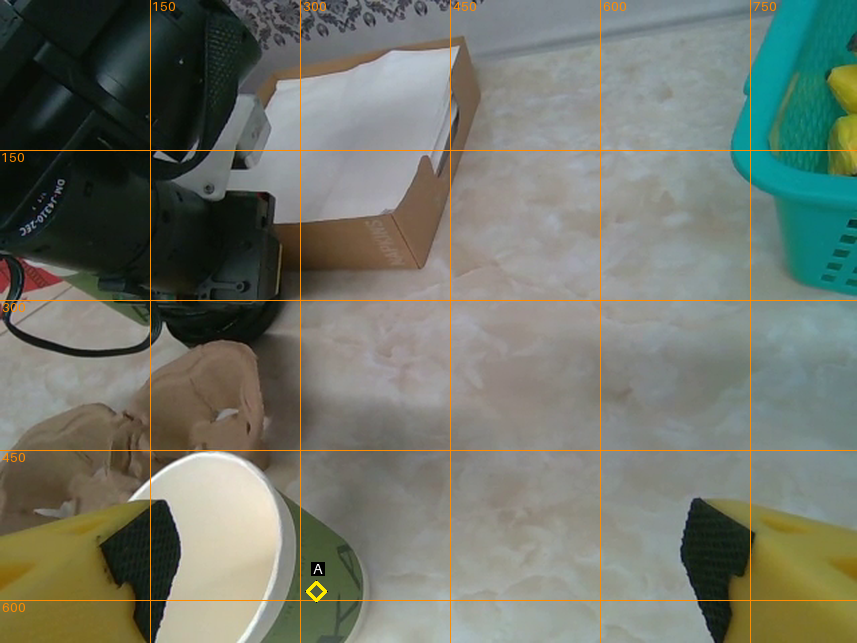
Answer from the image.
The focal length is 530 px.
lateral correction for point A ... Left
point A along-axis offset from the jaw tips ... 77 mm
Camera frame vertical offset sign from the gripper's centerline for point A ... Down
